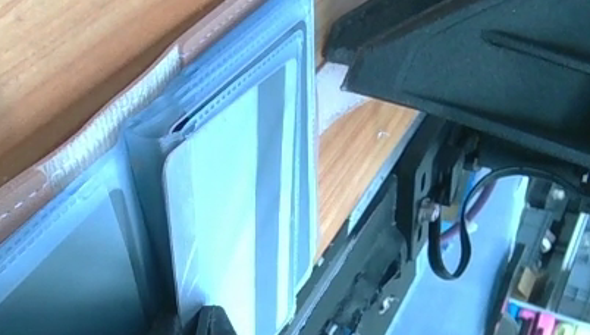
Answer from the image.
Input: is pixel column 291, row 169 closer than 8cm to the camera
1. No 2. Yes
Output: 1.
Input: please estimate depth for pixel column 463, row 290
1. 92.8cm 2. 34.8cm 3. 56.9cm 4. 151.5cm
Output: 3.
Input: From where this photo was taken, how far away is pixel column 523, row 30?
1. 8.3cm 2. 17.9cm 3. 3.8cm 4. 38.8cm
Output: 2.
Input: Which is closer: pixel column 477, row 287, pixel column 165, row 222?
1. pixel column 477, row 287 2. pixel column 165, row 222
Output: 2.
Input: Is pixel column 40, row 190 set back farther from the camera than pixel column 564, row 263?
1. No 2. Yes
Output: 1.
